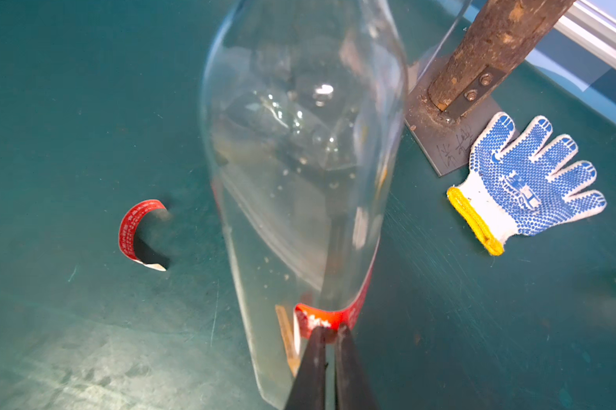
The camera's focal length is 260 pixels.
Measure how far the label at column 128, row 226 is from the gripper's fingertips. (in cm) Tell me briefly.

19.6cm away.

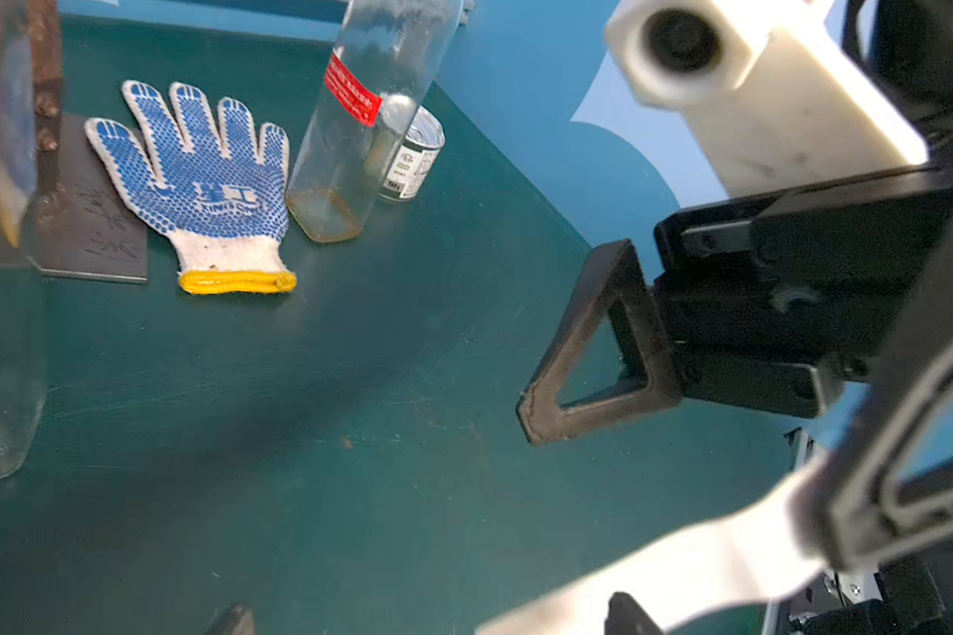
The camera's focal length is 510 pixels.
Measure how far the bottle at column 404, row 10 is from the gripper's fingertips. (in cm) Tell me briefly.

29.3cm away.

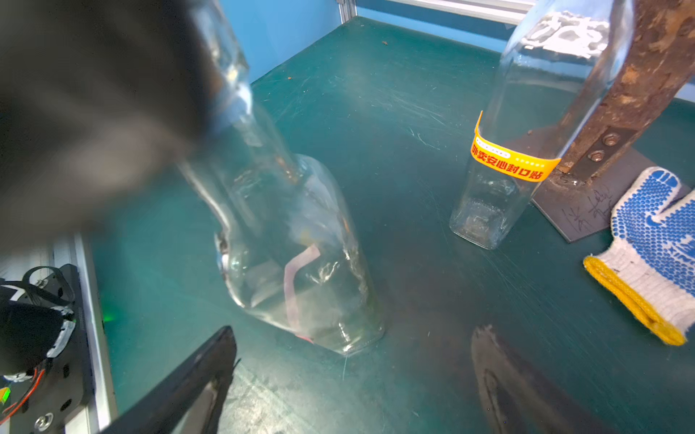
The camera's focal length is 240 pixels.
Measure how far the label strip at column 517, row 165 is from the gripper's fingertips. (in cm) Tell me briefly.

16.7cm away.

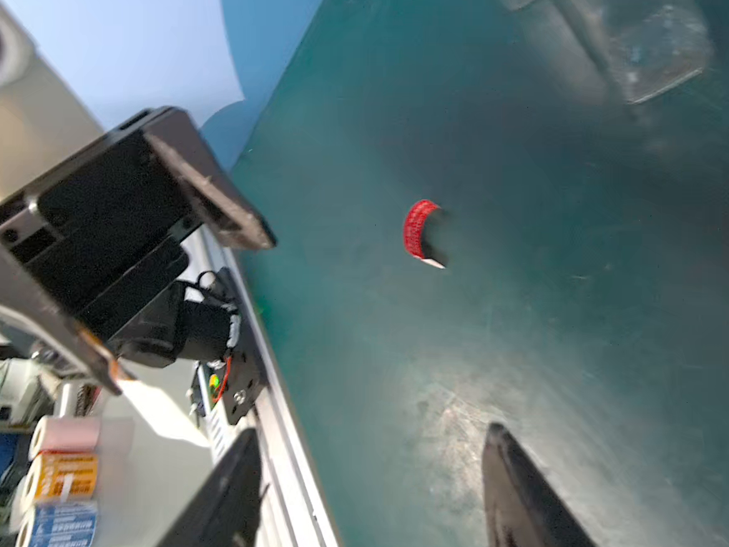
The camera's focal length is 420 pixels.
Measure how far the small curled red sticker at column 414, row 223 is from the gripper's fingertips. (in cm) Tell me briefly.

27.7cm away.

